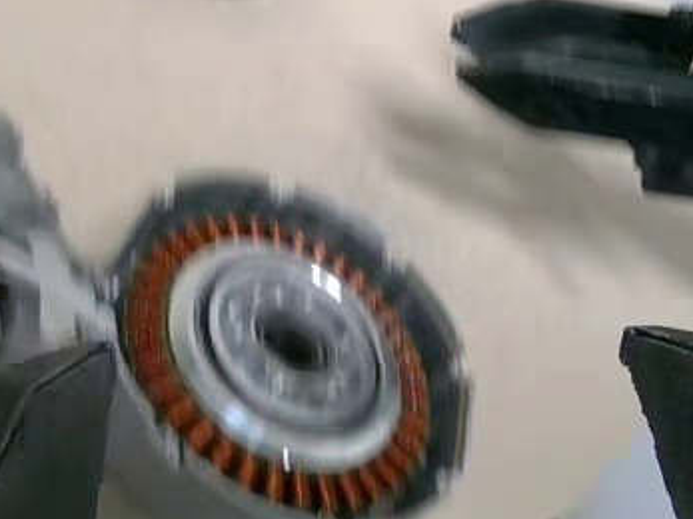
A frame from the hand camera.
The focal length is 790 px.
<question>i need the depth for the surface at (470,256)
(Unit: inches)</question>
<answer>10.9 in.</answer>
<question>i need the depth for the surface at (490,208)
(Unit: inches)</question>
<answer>11.9 in.</answer>
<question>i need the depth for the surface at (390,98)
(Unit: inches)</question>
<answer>12.3 in.</answer>
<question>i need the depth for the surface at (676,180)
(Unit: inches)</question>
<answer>10.4 in.</answer>
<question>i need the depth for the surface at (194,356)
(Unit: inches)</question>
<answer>6.0 in.</answer>
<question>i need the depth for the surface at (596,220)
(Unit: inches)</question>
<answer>13.6 in.</answer>
